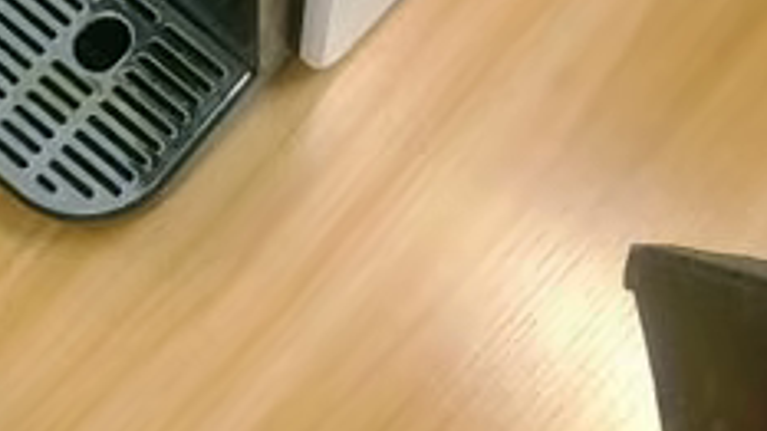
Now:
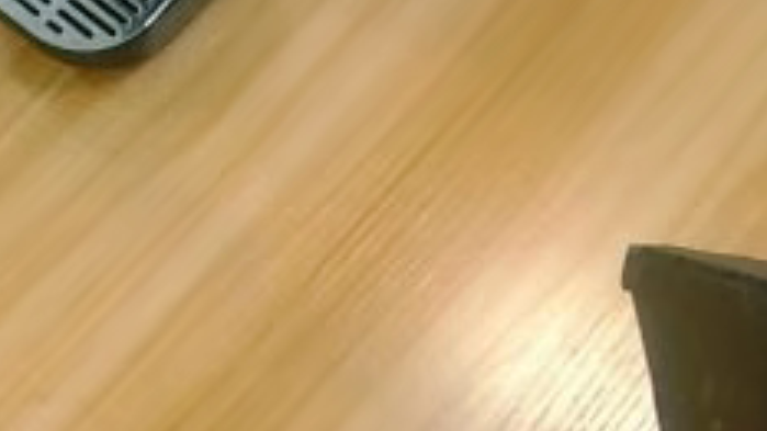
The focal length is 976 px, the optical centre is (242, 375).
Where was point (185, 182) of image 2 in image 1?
[202, 355]
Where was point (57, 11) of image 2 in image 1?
[49, 162]
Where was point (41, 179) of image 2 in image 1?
[32, 350]
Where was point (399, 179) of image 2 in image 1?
[453, 352]
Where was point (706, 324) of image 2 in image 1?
on the gripper
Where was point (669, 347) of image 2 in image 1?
on the gripper
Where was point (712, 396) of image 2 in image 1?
on the gripper
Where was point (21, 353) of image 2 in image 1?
out of view
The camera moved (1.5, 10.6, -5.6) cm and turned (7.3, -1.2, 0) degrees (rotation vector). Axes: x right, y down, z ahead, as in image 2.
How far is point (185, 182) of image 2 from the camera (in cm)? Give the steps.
Same point in image 1: (202, 355)
Lens distortion: small
With the camera's turn undone = (202, 355) rotated by (-7.3, 1.2, 0) degrees = (222, 480)
Shift in y = 480 - 182 = 298 px
Pixels from centre = 480 - 375 = 105 px
Depth = (focal length * move down - pixels from centre * move ahead) / shift = (976 * 10.6 - 105 * (-5.6)) / 298 = (10345.6 - (-588)) / 298 = 10933.6 / 298 = 36.7 cm
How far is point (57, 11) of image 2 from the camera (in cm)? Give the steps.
Same point in image 1: (49, 162)
Lens distortion: small
With the camera's turn undone = (49, 162) rotated by (-7.3, 1.2, 0) degrees = (74, 290)
Shift in y = 290 - 11 = 279 px
Pixels from centre = 290 - 375 = -85 px
Depth = (focal length * move down - pixels from centre * move ahead) / shift = (976 * 10.6 - (-85) * (-5.6)) / 279 = (10345.6 - 476) / 279 = 9869.6 / 279 = 35.4 cm
